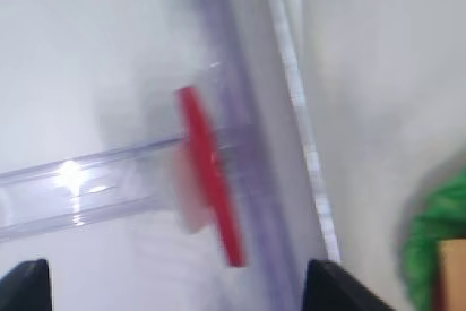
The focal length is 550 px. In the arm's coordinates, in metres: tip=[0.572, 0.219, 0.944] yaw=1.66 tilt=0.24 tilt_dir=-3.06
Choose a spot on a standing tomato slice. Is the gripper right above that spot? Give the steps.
Standing tomato slice: at (208, 173)
Where the gripper would land: (171, 164)
Error right in the image ≈ 0.014 m
Error up in the image ≈ 0.005 m
Image right, in the arm's axes = (cos(yaw), sin(yaw)) = (cos(1.66), sin(1.66)) = (-0.089, 0.996)
Image up, in the arm's axes = (-sin(yaw), cos(yaw)) = (-0.996, -0.089)
Move = error right × image right + error up × image up = 0.014 × (-0.089, 0.996) + 0.005 × (-0.996, -0.089) = (-0.006, 0.013) m
Goal = tip + move = (0.572, 0.219) + (-0.006, 0.013) = (0.566, 0.232) m
Length of the move = √((-0.006)² + 0.013²) = 0.014 m
Lined up (within 0.02 m)? 0.014 < 0.02, so yes
